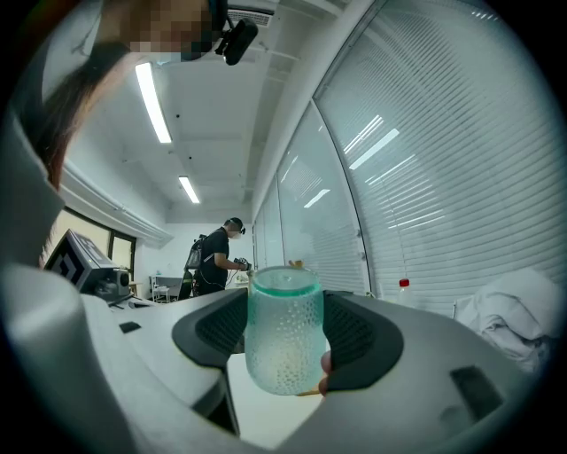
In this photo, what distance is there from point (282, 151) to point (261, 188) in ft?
4.29

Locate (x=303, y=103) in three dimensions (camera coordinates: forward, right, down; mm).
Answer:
(1018, 181, -1138)

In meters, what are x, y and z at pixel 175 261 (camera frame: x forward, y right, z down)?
(3.378, -3.320, 1.161)

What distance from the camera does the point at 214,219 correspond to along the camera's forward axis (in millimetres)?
4139

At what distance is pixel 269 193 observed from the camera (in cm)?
221.2

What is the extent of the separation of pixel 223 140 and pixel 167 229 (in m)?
3.42

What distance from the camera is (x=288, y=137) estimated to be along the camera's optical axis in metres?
1.38

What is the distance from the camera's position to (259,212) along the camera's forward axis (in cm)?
319.7

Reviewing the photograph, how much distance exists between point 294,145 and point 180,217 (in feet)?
14.43

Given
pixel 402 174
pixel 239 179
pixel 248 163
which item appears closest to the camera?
pixel 402 174

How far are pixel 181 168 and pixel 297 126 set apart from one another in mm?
2940

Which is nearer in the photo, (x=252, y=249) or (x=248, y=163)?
(x=248, y=163)

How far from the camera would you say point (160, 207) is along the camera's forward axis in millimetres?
3290

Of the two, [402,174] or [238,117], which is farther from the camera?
[238,117]

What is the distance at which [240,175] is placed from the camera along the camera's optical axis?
3401mm

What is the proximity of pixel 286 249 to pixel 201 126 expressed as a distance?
8.551 ft

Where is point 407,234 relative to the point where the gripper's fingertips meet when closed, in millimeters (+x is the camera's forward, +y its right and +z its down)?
(278, 455, -12)

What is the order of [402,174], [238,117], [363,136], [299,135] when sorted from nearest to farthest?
[402,174]
[363,136]
[299,135]
[238,117]

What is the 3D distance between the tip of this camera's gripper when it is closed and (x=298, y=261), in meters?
1.13

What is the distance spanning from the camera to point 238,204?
449.9cm

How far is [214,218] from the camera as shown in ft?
13.60

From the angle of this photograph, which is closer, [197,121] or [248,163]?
[197,121]

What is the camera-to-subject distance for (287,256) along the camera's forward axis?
4.777ft

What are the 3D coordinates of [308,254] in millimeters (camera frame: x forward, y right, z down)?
(1035, 193, 243)

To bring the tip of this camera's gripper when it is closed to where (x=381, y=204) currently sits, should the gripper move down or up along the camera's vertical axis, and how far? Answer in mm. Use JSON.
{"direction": "up", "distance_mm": 132}

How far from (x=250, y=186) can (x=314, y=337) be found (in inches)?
162.93

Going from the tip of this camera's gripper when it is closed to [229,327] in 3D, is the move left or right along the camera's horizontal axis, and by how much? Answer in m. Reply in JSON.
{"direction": "left", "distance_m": 0.027}
